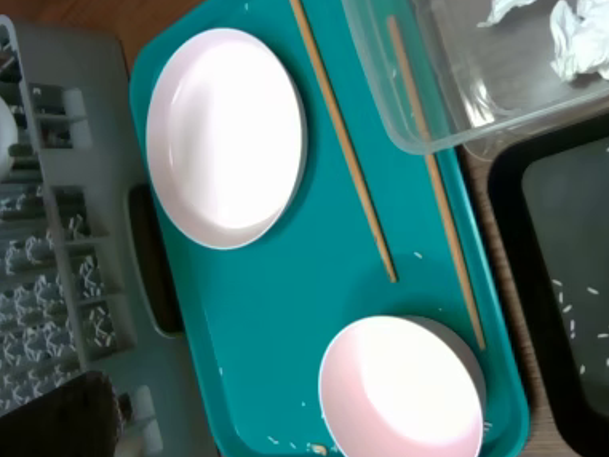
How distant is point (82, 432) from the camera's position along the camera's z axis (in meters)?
0.090

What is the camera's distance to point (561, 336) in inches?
12.31

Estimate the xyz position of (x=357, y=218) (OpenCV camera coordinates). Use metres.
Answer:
(0.041, -0.008, 0.395)

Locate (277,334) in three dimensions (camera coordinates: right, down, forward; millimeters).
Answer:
(-22, 92, 458)

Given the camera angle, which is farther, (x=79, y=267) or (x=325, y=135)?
(x=79, y=267)

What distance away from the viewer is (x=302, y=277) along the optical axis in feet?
1.424

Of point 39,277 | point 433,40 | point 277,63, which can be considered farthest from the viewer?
point 39,277

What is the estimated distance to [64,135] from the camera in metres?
0.492

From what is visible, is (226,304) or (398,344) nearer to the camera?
(398,344)

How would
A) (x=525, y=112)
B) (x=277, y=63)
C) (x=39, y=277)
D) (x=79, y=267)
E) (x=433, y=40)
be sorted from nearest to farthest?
(x=525, y=112)
(x=433, y=40)
(x=277, y=63)
(x=79, y=267)
(x=39, y=277)

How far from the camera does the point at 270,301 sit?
45.8cm

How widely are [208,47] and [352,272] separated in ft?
0.751

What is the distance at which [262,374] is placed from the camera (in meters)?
0.474

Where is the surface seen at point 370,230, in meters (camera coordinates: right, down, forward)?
(0.050, 0.002, 0.390)

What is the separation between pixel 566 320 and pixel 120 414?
37.4cm

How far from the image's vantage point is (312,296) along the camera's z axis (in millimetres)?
430

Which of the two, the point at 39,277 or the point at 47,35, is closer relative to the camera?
the point at 47,35

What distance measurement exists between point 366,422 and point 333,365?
52 millimetres

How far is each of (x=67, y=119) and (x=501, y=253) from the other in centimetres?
39.7

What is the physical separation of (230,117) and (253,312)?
173 millimetres

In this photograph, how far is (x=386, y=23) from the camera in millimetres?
294

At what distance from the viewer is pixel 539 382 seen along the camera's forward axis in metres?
0.321

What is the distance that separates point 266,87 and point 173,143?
12.1 centimetres
